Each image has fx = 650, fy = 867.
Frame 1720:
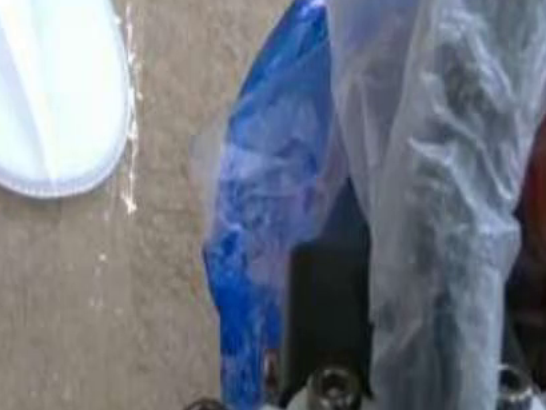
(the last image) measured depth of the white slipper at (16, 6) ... 38.8 centimeters
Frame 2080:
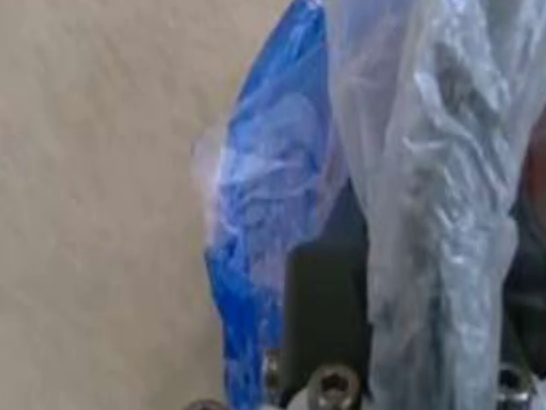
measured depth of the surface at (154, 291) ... 34.7 centimeters
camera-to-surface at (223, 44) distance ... 36.8 centimeters
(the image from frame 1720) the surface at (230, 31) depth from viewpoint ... 47.3 centimeters
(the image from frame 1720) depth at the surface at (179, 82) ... 43.7 centimeters
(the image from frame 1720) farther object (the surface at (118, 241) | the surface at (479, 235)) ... the surface at (118, 241)
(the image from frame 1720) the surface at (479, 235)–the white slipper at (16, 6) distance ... 35.6 centimeters
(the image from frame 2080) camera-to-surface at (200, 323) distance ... 35.0 centimeters
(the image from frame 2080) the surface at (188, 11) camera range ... 36.6 centimeters
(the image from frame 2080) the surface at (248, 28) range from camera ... 37.2 centimeters
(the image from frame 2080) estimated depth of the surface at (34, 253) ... 33.8 centimeters
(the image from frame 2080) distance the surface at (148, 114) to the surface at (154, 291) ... 7.1 centimeters
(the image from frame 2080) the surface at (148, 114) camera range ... 35.6 centimeters
